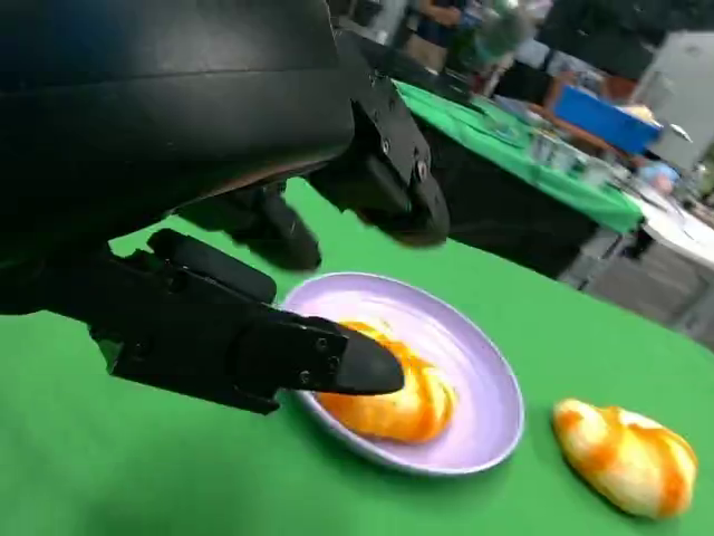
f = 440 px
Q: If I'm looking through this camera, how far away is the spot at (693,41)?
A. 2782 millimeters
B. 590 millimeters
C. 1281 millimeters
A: C. 1281 millimeters
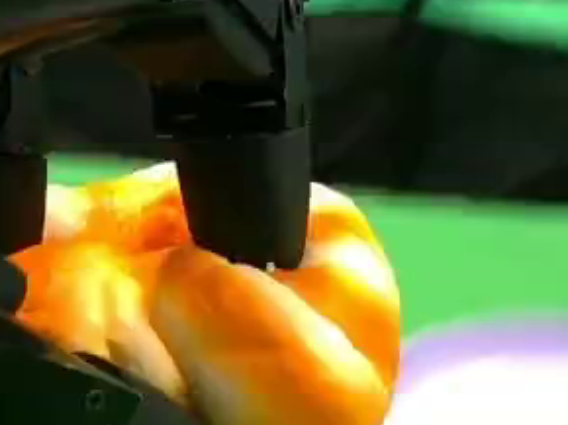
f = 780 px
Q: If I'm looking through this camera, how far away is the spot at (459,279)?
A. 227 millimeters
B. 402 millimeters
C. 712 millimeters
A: B. 402 millimeters
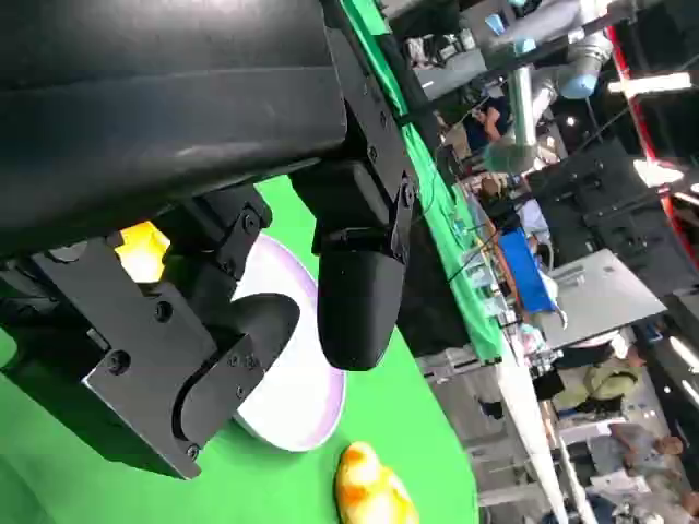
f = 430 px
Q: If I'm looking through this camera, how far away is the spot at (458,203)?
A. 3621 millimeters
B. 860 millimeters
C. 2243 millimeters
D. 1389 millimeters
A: D. 1389 millimeters
